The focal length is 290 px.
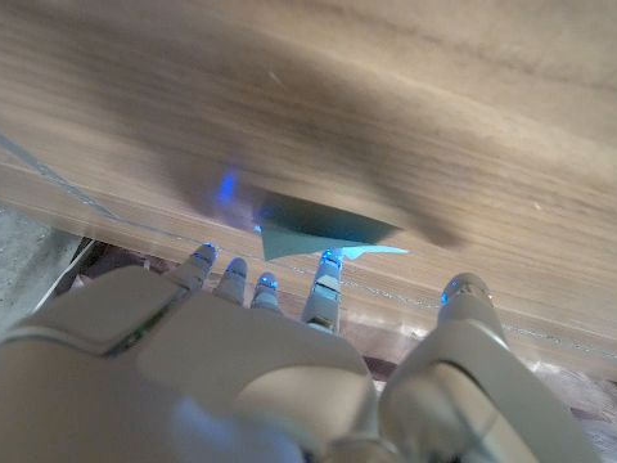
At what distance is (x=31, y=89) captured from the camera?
4.34 inches

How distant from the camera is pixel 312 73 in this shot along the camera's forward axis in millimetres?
74

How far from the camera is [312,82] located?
0.252 ft

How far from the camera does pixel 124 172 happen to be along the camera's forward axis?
0.17m

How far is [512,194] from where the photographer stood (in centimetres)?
10.2

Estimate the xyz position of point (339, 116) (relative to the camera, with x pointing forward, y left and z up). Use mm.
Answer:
(86, -9, 31)

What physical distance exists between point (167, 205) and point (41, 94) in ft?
0.34

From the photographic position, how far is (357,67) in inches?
2.74

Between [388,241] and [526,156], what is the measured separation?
0.09 metres

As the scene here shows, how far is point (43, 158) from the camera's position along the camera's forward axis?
17.9 cm

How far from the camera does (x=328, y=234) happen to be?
183mm

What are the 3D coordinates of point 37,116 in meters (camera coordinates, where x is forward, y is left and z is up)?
(0.129, 0.125, 0.049)

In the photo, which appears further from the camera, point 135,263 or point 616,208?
point 135,263

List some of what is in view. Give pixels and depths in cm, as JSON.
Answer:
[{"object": "blue sticky note", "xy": [287, 243], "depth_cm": 15.9}]

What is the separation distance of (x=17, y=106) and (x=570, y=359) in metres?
0.69

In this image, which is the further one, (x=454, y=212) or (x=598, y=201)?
(x=454, y=212)

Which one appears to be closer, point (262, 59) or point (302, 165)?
point (262, 59)

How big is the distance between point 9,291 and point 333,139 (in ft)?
2.13
